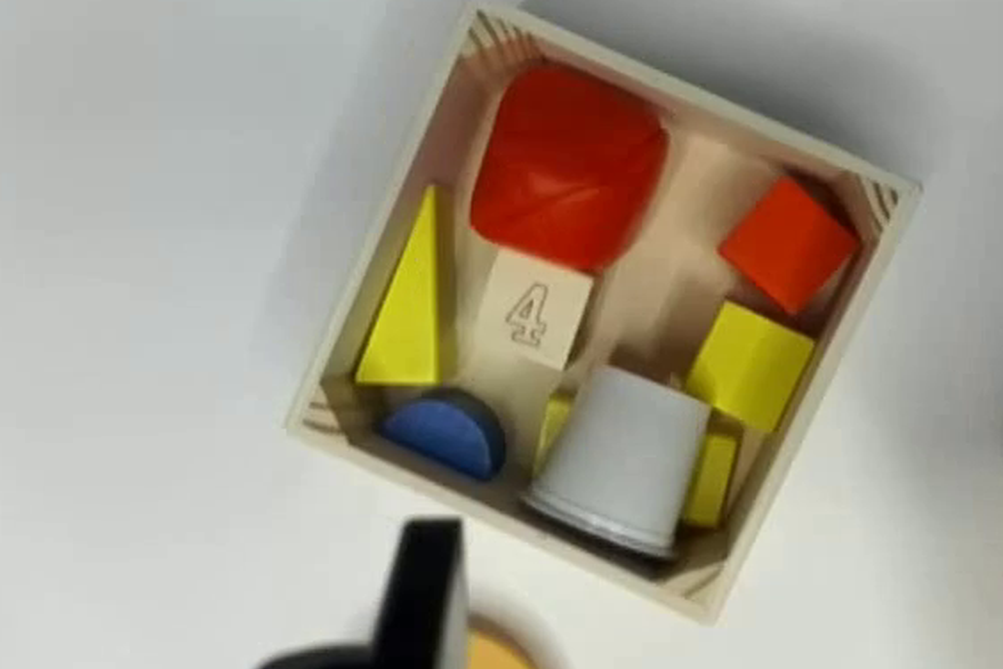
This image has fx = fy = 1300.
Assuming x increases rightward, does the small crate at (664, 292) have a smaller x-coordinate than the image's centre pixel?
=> No.
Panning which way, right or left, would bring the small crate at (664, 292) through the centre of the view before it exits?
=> Right.
